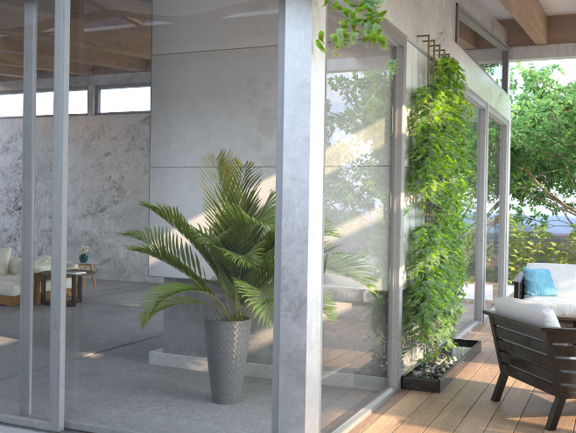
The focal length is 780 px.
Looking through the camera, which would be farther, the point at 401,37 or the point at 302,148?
the point at 401,37

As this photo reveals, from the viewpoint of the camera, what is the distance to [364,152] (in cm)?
509

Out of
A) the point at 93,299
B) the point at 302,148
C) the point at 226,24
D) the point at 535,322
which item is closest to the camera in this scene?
the point at 302,148

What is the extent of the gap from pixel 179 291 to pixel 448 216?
3.29m

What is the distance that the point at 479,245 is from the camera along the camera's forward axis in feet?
31.0

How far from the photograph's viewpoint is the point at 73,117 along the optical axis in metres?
4.72

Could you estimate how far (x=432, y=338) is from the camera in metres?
5.99

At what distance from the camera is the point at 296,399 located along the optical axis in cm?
406

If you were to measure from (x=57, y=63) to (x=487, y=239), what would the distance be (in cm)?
677

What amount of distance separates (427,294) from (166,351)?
234 centimetres

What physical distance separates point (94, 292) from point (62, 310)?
0.73 ft

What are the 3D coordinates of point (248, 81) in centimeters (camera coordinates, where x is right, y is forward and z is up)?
(-22, 426, 74)

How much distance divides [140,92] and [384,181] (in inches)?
75.5

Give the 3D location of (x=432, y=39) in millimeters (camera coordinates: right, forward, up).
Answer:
(1158, 6255, 1412)

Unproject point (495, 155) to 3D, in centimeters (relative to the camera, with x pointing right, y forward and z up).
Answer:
(280, 1058, 82)

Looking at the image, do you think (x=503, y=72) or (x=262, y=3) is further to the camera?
(x=503, y=72)

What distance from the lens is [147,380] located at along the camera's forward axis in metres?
4.52

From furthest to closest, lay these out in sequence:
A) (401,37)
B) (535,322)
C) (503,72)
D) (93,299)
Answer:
1. (503,72)
2. (401,37)
3. (535,322)
4. (93,299)

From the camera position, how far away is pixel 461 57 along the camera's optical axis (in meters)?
7.86

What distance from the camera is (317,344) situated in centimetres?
418

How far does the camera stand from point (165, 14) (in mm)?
4456

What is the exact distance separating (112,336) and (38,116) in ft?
4.66

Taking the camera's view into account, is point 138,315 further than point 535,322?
No
